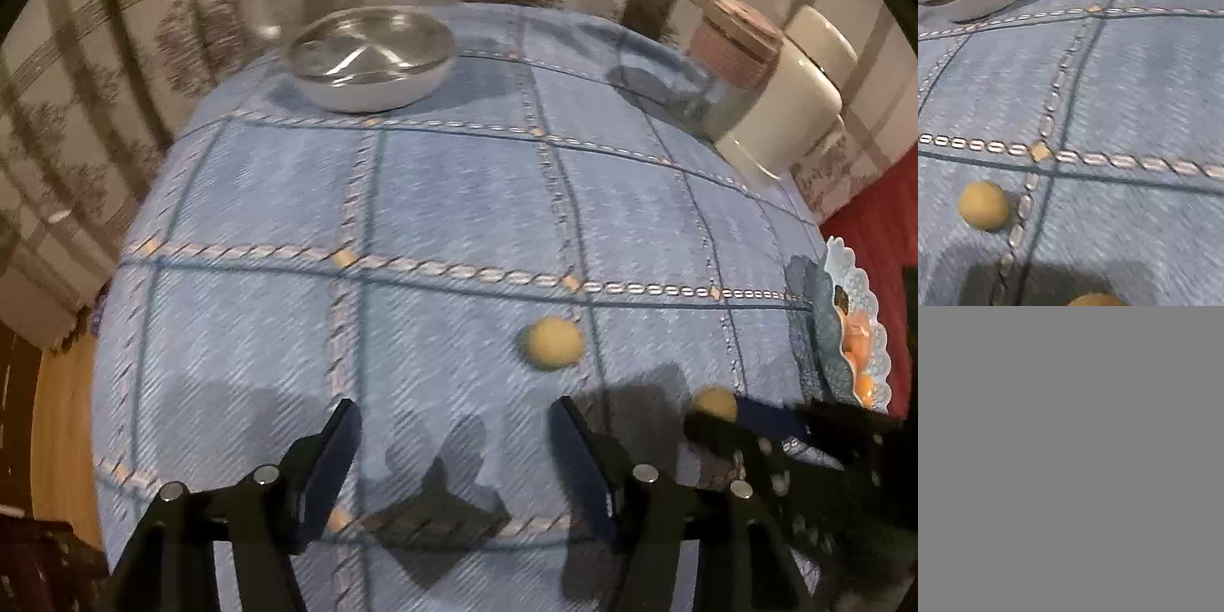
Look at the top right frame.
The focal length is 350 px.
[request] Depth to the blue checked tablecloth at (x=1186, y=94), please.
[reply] ~18.3 centimetres
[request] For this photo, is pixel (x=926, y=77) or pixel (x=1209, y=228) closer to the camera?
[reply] pixel (x=1209, y=228)
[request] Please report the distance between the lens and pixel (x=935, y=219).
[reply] ~19.6 centimetres
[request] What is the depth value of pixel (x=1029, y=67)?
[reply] ~23.5 centimetres
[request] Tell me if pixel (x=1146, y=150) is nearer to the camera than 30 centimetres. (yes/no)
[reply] yes
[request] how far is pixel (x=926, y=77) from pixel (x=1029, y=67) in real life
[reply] ~10.1 centimetres
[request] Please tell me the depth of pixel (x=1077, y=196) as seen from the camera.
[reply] ~17.4 centimetres
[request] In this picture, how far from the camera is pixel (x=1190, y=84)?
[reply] ~18.6 centimetres
